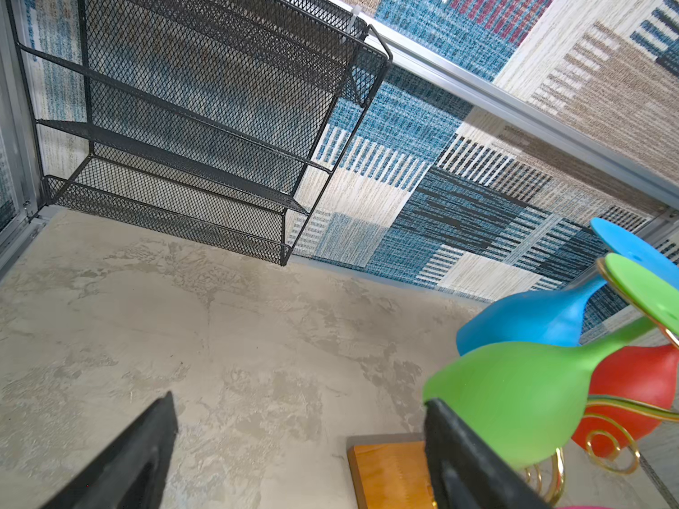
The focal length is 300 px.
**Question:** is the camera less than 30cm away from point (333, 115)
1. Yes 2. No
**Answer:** 2

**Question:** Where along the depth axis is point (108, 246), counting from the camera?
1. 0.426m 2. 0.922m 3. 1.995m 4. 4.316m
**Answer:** 1

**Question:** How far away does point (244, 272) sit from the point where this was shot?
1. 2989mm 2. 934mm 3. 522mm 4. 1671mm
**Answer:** 3

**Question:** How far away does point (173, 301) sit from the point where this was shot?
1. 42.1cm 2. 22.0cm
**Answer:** 1

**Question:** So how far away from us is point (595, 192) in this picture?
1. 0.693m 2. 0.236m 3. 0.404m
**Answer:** 1

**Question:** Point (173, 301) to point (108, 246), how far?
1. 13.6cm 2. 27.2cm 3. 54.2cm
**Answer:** 1

